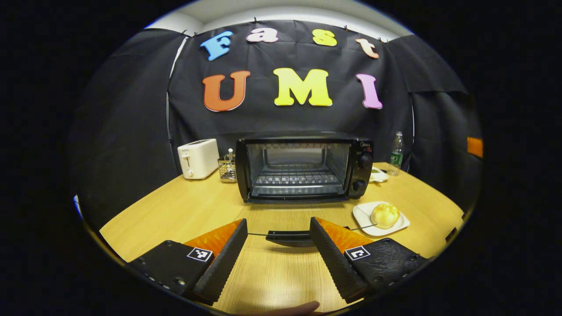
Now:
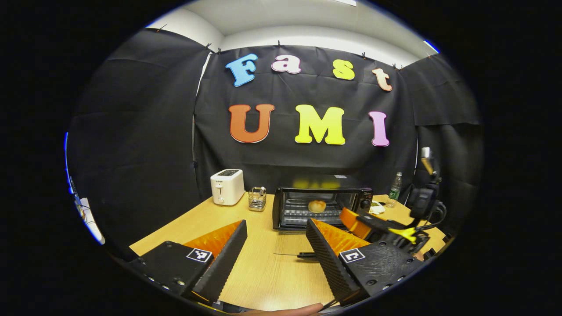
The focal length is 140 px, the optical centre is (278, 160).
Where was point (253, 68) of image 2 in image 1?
[227, 42]
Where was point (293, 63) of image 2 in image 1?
[270, 34]
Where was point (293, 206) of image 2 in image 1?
[273, 173]
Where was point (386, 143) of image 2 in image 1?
[379, 105]
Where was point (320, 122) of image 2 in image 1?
[302, 83]
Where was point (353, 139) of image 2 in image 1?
[341, 100]
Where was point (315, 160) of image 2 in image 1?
[300, 123]
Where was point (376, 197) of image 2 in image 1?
[376, 164]
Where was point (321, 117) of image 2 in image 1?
[303, 79]
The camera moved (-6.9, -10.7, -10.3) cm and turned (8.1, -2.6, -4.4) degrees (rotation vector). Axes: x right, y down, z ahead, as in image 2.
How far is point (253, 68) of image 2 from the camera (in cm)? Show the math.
In image 1: (227, 42)
Lens distortion: too large to triangulate
Depth by eye ≈ 83.3 cm
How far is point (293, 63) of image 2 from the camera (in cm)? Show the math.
In image 1: (270, 34)
Lens distortion: too large to triangulate
Depth by eye ≈ 81.9 cm
